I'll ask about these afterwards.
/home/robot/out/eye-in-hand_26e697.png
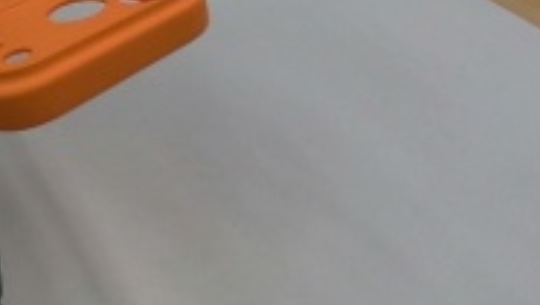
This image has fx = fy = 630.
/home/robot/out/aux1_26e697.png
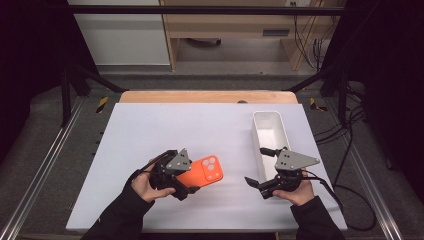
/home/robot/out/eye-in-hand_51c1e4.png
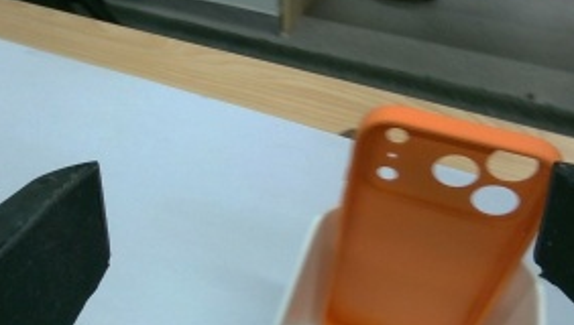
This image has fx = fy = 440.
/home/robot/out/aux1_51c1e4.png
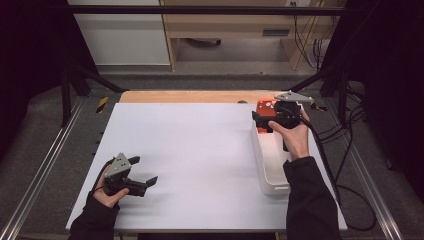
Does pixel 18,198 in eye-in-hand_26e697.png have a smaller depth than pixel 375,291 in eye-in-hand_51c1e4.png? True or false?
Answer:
false
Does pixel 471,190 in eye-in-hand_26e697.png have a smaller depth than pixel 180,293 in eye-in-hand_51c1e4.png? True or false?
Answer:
false
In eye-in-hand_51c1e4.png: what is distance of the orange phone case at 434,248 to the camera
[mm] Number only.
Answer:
196
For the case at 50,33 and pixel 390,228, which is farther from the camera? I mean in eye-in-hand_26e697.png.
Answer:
pixel 390,228
